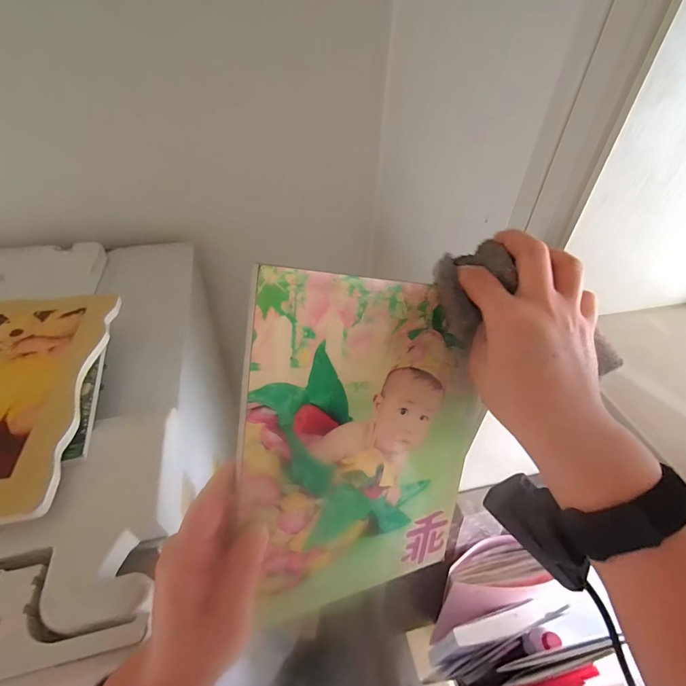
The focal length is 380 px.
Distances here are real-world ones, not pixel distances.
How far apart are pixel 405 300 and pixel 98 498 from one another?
0.349m

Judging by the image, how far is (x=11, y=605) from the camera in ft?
0.976

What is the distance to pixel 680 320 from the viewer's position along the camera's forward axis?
42.5cm

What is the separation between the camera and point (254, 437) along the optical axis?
22.8 cm

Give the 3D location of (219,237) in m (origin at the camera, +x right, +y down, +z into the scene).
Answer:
(-0.305, -0.260, 0.930)

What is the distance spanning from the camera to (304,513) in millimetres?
260

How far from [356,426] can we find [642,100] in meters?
0.301

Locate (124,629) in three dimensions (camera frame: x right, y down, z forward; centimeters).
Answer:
(-16.9, 22.2, 29.3)

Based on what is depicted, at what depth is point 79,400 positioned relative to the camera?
0.419m

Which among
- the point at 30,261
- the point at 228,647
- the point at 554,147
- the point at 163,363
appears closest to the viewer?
the point at 228,647

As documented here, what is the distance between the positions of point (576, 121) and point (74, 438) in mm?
547

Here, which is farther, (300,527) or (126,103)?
(126,103)

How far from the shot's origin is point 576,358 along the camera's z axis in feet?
0.754

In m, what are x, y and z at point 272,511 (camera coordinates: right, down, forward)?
(-0.046, 0.109, 0.245)

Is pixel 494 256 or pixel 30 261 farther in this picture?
pixel 30 261

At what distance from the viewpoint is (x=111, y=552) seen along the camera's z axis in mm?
329

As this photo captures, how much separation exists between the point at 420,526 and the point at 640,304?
1.160 ft

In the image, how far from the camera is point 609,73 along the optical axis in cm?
27.1

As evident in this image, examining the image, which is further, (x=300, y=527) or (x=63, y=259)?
(x=63, y=259)

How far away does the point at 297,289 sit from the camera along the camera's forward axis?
0.719ft

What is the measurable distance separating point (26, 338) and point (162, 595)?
1.366 feet

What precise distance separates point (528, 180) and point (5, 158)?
3.371ft

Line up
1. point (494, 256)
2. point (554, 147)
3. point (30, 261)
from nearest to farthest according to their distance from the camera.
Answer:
point (494, 256) → point (554, 147) → point (30, 261)
